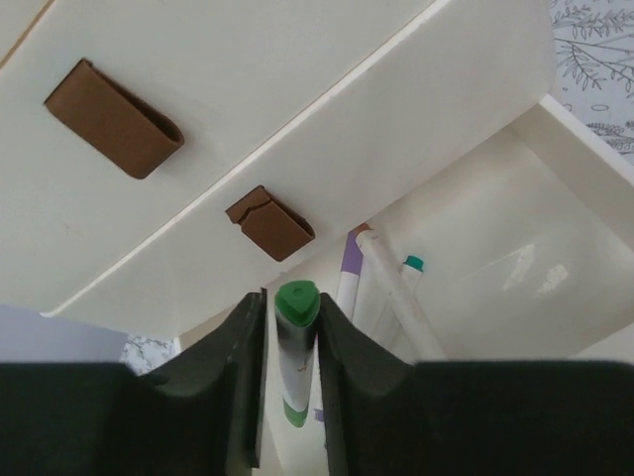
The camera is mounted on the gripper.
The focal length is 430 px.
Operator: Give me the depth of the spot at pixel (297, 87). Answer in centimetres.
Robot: The camera is 14.2 centimetres from the spot at pixel (297, 87).
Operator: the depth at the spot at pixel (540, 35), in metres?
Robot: Around 0.163 metres.
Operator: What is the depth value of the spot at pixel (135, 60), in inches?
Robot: Looks like 4.7 inches.
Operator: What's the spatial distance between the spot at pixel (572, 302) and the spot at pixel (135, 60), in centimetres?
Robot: Best guess: 22.1 centimetres.
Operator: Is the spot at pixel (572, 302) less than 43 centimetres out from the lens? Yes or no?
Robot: Yes
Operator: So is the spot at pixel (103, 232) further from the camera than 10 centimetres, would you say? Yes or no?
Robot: Yes
